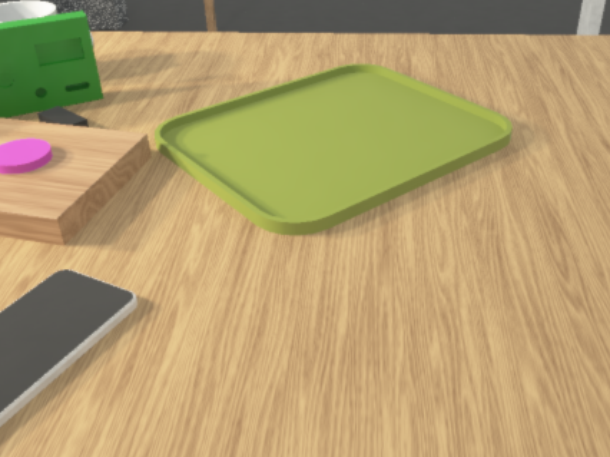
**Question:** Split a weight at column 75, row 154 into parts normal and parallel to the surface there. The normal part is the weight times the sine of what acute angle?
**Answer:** 90 deg.

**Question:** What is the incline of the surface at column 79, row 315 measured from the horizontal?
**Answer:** 0 deg.

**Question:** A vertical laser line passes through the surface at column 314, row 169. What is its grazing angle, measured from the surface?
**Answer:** 90 deg.

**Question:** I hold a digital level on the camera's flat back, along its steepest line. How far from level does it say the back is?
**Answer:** 56 deg.

